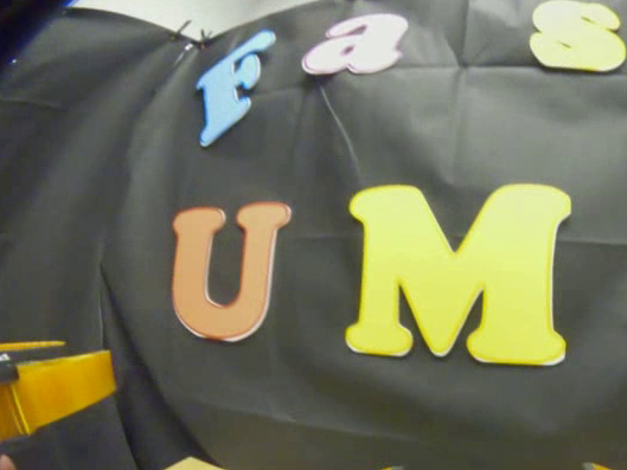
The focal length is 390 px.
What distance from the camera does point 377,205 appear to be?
2.108ft

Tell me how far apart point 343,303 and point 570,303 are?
36.4 centimetres

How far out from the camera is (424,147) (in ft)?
2.077

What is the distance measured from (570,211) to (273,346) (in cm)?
56.9

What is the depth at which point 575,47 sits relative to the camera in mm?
572

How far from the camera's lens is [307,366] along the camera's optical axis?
0.627 metres

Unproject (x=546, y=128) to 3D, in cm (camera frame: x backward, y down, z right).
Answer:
(-54.0, -22.8, 36.8)

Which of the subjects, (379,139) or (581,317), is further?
(379,139)

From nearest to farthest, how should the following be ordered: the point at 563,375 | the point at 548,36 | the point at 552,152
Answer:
1. the point at 563,375
2. the point at 552,152
3. the point at 548,36

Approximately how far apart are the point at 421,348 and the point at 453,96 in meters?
0.521

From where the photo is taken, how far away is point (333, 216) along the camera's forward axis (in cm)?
68.3

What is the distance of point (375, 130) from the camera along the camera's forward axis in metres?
0.692

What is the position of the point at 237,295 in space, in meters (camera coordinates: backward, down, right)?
(-0.724, 0.121, -0.152)

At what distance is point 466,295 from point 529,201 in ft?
0.638

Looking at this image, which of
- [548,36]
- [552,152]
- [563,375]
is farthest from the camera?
[548,36]

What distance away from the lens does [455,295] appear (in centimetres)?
52.6

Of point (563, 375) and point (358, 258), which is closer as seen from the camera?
point (563, 375)

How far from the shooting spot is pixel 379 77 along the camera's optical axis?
73.2 cm

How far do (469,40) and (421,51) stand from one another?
10.5 centimetres

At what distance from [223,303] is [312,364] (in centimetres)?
23.4

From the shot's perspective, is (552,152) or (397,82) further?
(397,82)

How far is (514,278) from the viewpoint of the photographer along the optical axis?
487 mm

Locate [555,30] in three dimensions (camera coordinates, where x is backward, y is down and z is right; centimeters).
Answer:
(-60.5, -55.4, 43.1)
